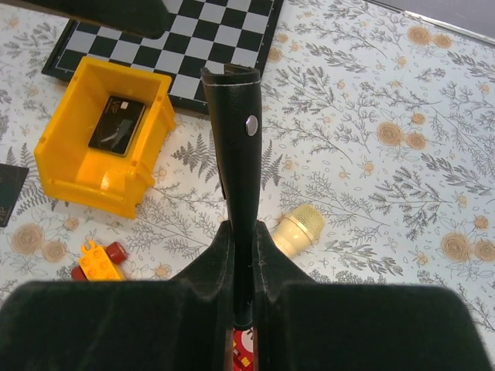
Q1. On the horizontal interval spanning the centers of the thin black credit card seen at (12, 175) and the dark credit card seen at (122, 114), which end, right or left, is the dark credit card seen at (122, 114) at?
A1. right

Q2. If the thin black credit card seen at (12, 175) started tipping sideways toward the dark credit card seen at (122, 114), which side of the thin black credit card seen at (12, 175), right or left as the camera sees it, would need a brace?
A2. right

